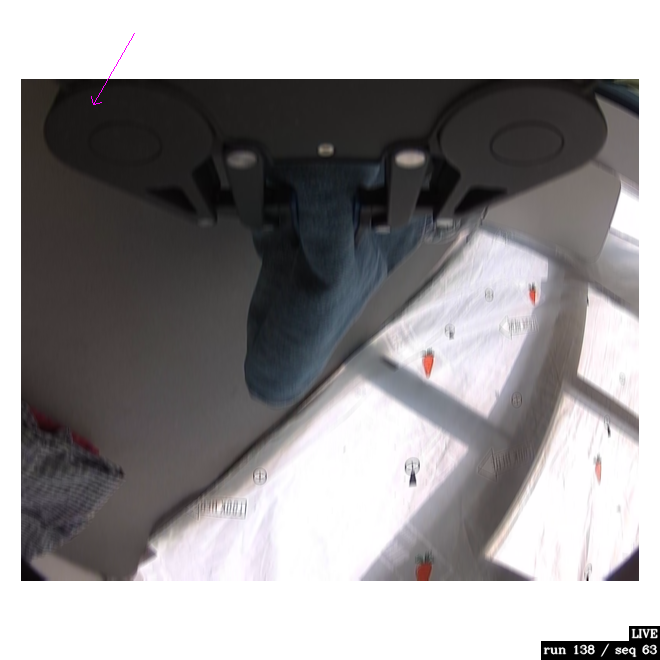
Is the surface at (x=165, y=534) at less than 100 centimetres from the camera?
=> yep
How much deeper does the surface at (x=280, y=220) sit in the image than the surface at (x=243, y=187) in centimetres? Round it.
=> Around 3 centimetres, I think.
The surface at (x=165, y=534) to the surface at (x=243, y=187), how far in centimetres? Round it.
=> 71 centimetres
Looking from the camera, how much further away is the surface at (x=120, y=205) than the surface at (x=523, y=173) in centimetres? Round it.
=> That's about 16 centimetres.
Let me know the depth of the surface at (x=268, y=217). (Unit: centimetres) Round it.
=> That's 9 centimetres.
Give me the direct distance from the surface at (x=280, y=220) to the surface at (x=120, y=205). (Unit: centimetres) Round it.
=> The distance is about 23 centimetres.
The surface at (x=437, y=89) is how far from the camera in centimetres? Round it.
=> Roughly 4 centimetres from the viewpoint.
